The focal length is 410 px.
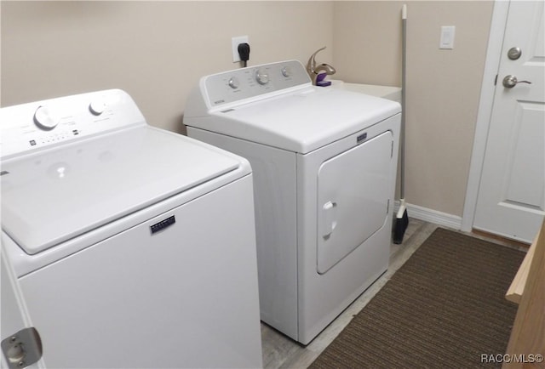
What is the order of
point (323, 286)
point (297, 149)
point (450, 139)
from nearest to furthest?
point (297, 149) → point (323, 286) → point (450, 139)

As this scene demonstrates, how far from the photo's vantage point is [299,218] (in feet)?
5.20

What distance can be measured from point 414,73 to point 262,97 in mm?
1125

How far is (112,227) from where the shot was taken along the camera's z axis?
3.21 ft

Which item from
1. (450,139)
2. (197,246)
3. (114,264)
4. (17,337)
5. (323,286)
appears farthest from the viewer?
(450,139)

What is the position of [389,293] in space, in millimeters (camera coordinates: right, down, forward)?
(607, 567, 2146)

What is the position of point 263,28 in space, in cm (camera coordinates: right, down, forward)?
(-5, -85, 224)

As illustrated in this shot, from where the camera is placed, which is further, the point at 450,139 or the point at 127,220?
the point at 450,139

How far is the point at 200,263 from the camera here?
1.21m

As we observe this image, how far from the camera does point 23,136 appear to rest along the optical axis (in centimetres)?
128

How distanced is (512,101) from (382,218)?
1005 mm

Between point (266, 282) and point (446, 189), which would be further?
point (446, 189)

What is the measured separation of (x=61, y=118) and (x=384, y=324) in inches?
63.4

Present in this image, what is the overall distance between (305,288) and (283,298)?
148mm

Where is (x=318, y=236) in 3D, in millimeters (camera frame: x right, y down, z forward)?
(183, 210, 1661)

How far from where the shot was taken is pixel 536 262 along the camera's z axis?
83cm

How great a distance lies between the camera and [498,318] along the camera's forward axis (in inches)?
76.5

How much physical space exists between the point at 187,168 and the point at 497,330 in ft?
5.24

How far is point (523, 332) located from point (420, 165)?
1.90 meters

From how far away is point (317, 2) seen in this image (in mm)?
2582

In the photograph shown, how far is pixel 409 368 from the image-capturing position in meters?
1.71

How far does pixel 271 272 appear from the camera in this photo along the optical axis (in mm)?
1807

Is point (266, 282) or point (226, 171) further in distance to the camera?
point (266, 282)
